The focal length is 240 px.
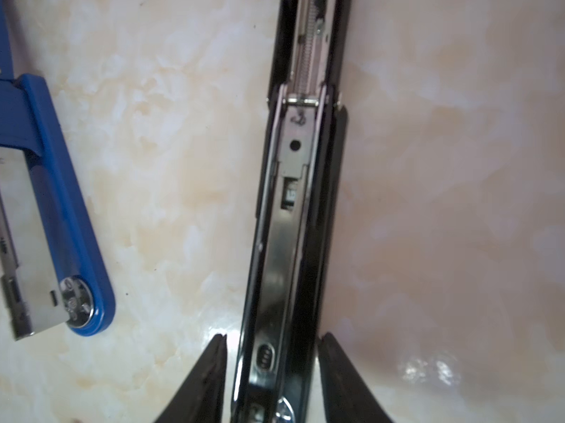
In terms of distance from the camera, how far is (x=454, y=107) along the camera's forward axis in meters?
0.094

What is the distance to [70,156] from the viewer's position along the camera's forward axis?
14.1cm

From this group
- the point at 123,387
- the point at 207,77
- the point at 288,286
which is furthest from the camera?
the point at 123,387

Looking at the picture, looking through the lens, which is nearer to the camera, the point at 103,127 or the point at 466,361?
the point at 466,361

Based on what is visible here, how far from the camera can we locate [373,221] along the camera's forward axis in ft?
0.336

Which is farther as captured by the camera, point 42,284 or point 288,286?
point 42,284

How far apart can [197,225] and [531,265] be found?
0.139 metres

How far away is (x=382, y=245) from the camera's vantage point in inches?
4.02

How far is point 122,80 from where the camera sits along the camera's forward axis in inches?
5.06

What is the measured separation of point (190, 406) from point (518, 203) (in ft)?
0.408

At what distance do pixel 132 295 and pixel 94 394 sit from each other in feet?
0.236

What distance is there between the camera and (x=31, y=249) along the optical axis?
0.118 m

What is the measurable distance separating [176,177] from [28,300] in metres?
0.091

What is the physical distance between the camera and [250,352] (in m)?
0.086

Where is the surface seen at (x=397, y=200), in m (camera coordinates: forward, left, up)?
(0.100, -0.047, 0.004)

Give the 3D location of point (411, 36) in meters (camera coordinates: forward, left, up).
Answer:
(0.096, -0.050, 0.065)

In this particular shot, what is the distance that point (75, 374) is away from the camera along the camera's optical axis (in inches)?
5.84

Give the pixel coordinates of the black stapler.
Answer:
(286, 238)
